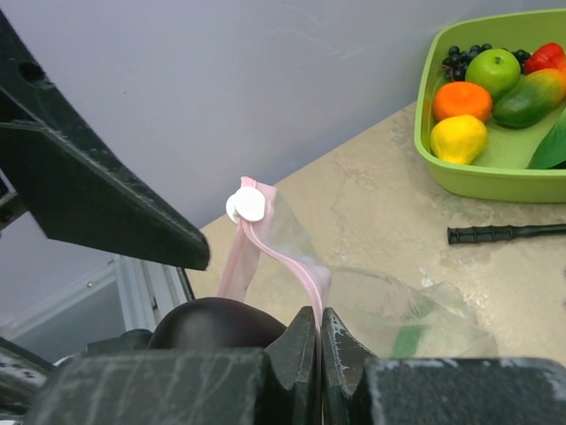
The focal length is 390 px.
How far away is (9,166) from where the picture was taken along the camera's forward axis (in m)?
0.140

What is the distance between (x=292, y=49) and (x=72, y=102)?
0.288m

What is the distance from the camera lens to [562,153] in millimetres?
405

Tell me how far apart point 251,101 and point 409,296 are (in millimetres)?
350

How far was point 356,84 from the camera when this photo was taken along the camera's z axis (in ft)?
2.033

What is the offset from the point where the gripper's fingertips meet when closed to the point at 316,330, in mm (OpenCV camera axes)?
(-4, -3, -32)

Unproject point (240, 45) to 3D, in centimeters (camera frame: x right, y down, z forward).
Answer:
(-5.5, -22.0, 51.6)

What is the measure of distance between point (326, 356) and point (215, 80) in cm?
49.8

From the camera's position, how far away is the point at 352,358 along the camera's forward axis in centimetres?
8.8

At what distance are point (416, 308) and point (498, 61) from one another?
39.0 cm

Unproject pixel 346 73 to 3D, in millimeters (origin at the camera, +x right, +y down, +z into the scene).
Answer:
(101, -220, 602)

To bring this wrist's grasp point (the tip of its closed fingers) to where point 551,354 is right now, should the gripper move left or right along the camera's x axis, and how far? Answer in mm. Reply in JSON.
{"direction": "right", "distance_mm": 250}

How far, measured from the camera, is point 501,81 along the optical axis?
53.0 centimetres

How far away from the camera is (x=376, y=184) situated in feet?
1.841

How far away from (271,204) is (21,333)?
61.3cm

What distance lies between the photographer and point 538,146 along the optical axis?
1.504 feet

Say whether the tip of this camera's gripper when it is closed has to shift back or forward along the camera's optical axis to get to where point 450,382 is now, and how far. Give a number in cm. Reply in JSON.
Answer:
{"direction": "back", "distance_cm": 11.4}

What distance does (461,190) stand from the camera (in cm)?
47.3

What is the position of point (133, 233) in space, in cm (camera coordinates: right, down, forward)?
(-5.2, 0.7, 14.0)

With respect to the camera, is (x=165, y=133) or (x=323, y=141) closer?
(x=165, y=133)

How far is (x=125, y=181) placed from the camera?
0.130m

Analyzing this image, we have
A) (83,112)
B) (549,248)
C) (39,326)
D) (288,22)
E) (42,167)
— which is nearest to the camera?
(42,167)

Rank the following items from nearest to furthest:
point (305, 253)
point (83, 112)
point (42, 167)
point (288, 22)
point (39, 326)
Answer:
point (42, 167)
point (305, 253)
point (83, 112)
point (288, 22)
point (39, 326)

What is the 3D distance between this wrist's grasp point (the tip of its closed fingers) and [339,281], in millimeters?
328

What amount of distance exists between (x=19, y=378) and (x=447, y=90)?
590 millimetres

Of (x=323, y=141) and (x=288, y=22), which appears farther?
(x=323, y=141)
